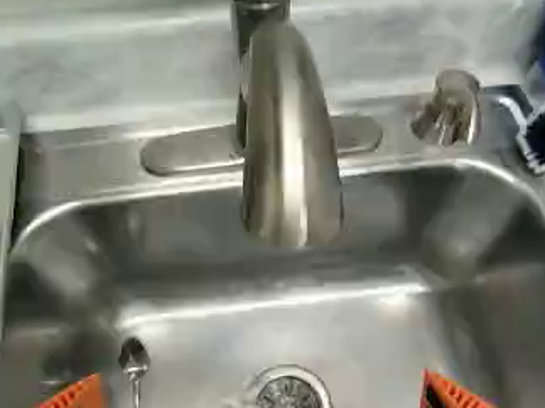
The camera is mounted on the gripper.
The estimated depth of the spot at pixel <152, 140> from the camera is 46.6 cm.
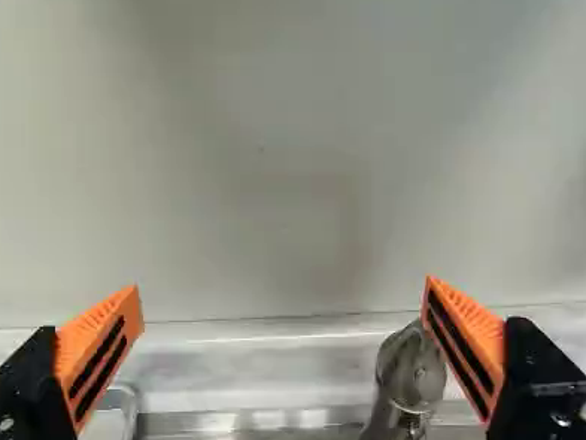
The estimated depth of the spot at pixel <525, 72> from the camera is 23.8 cm.
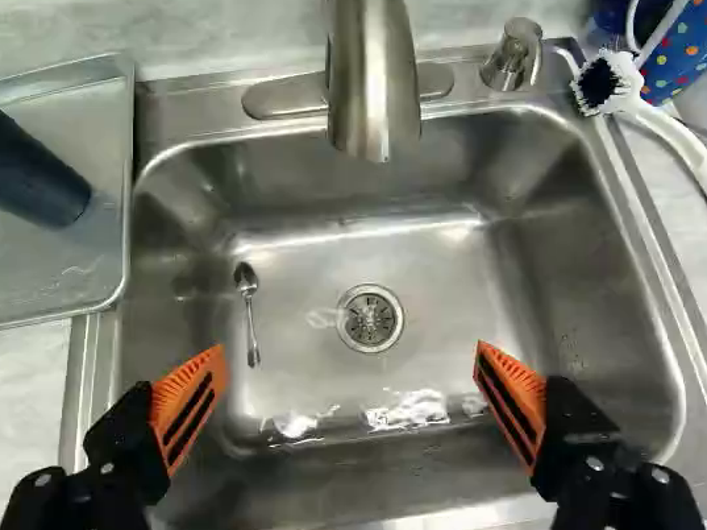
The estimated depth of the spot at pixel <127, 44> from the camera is 38.4 cm.
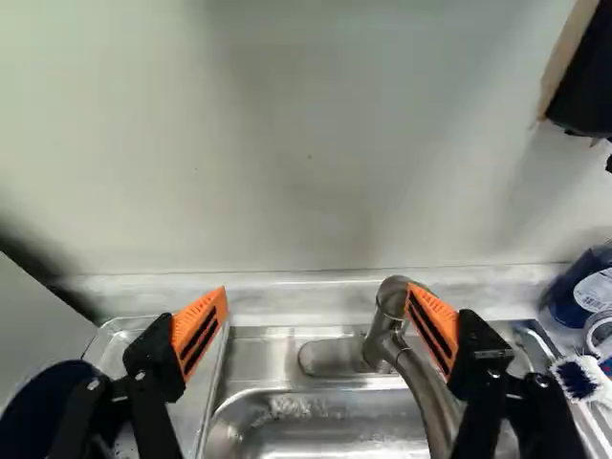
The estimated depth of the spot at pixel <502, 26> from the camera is 18.7 cm.
